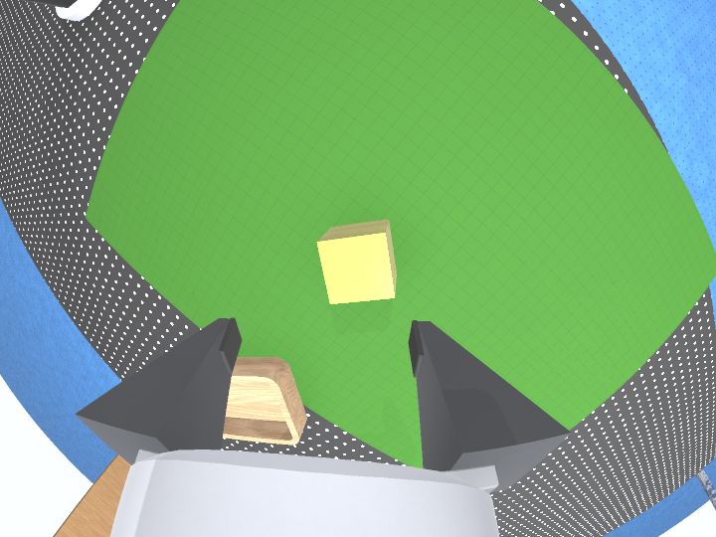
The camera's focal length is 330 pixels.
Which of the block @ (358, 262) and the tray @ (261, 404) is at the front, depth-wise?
block

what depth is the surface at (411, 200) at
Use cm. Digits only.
20.9

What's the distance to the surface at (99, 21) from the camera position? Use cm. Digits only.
18.1

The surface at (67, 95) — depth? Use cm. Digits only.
21.1

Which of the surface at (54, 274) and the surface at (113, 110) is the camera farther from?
surface at (54, 274)

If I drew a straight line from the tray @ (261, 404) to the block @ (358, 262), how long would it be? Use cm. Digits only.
19.3

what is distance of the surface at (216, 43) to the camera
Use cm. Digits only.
18.5

